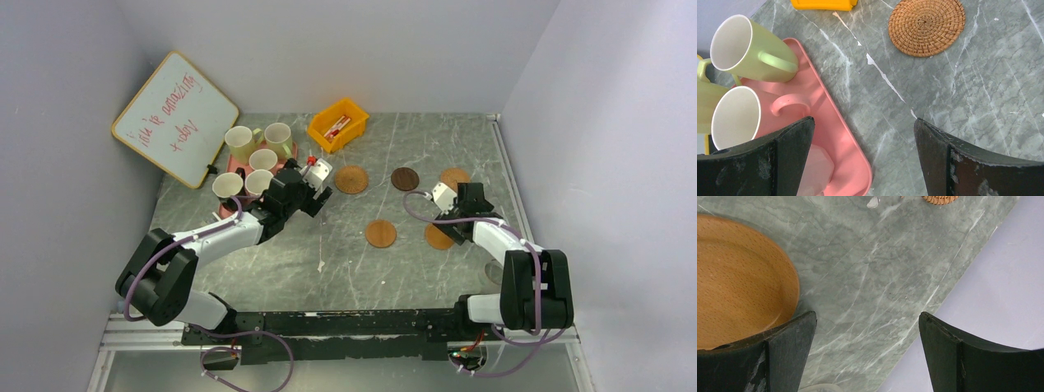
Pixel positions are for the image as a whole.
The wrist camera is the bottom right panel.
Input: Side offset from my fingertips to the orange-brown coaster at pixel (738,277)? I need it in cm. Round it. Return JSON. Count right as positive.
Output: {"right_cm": -8}
